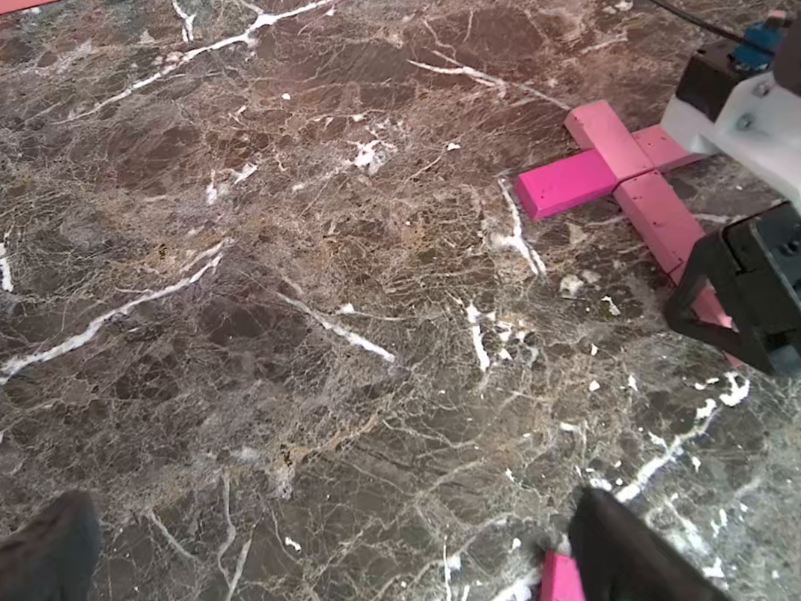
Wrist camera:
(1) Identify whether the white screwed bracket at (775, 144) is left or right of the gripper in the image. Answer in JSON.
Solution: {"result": "right"}
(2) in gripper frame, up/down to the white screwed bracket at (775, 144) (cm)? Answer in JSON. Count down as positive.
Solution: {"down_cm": -1.5}
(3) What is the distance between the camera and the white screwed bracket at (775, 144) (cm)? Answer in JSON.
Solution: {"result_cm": 23.6}
